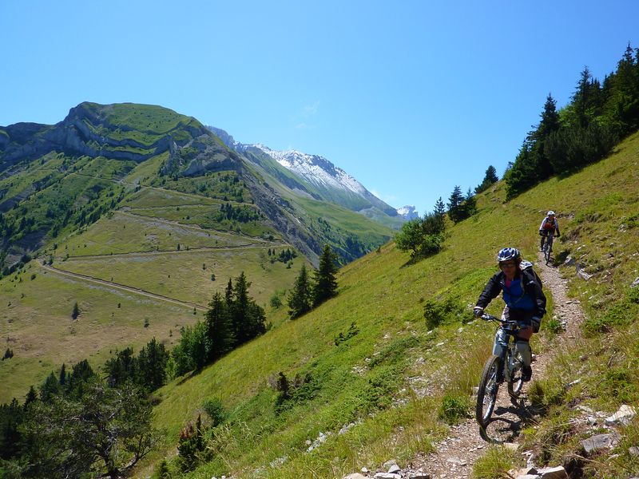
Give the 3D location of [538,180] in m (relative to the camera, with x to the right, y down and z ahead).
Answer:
(27.67, -7.51, 41.81)

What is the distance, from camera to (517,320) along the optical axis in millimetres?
6723

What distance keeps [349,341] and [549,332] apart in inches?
421

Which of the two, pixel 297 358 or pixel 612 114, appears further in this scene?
pixel 612 114

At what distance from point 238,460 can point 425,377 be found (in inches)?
251

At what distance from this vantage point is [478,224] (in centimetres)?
3588

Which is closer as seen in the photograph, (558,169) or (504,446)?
(504,446)

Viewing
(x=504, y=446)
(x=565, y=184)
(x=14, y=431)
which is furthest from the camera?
(x=14, y=431)

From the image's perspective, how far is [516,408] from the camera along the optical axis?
21.0ft

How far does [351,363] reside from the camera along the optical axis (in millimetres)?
14789

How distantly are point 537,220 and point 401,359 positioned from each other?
21.0m

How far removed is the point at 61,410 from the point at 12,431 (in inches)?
2054

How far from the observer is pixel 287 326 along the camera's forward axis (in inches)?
1460

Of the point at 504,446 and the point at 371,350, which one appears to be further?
the point at 371,350

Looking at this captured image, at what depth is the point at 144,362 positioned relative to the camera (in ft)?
252

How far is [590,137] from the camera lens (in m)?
35.8

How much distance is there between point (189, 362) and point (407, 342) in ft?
152

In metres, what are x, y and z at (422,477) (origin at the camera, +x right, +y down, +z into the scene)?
(1.59, 3.65, 5.08)

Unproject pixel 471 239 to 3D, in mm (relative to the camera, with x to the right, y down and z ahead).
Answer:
(13915, 37, 30297)

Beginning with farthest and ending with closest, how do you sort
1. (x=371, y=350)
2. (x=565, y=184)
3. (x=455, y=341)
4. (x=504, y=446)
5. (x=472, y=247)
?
1. (x=565, y=184)
2. (x=472, y=247)
3. (x=371, y=350)
4. (x=455, y=341)
5. (x=504, y=446)

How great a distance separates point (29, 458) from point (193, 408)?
36.5 m

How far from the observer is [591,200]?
23109mm

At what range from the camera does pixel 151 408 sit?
1093 inches
